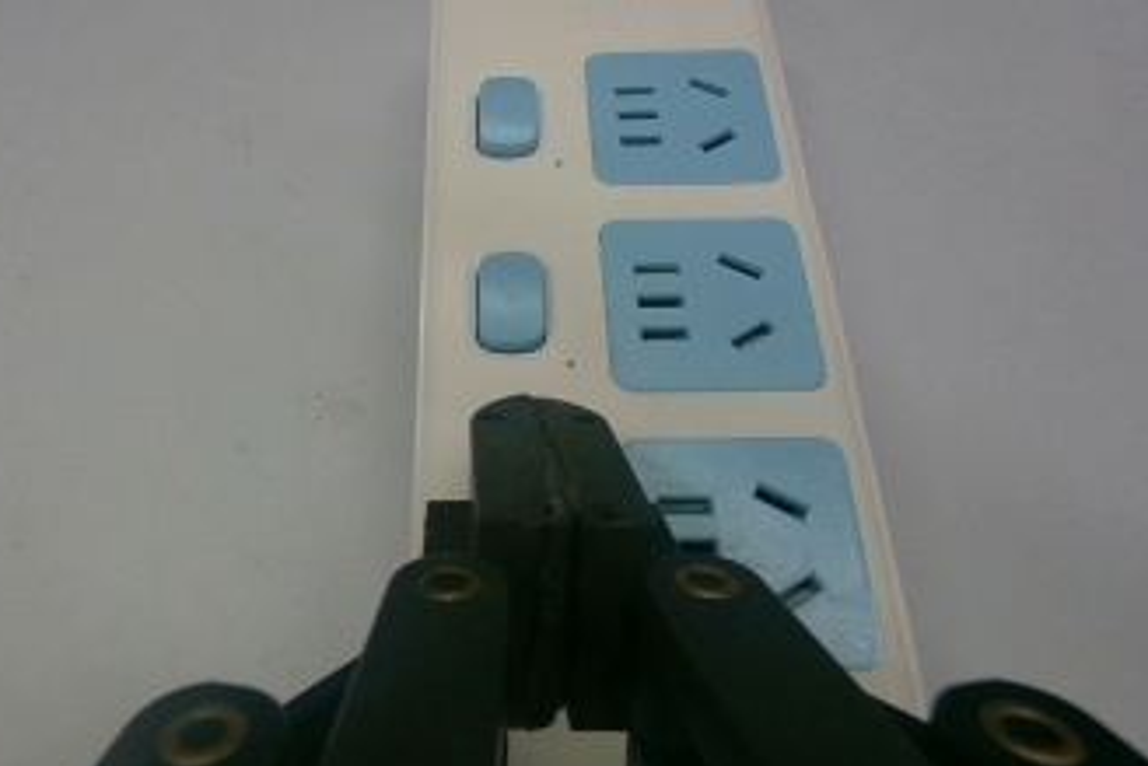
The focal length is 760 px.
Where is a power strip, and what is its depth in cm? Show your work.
Location: (628, 278)
Endpoints: (421, 356), (845, 356)
Size in the image = 845 − 421 = 424 px
True size ≈ 6.8 cm
Distance = focal length × true size ÷ size in the image = 760 × 6.8 ÷ 424 = 12.2 cm
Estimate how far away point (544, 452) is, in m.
0.087
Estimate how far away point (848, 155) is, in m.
0.177
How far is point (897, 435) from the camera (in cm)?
14.7
